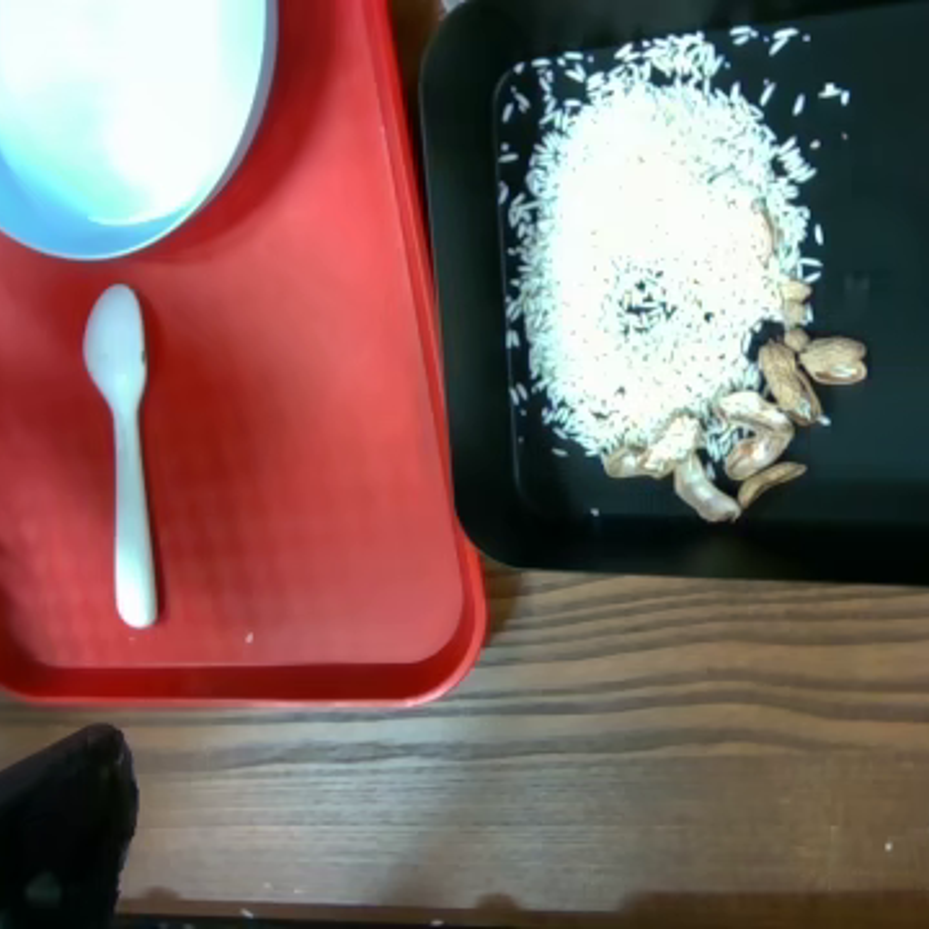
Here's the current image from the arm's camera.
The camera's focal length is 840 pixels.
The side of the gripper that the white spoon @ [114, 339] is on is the left.
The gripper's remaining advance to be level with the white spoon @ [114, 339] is 0.282 m.
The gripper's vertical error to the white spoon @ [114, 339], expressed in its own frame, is 0.031 m down.
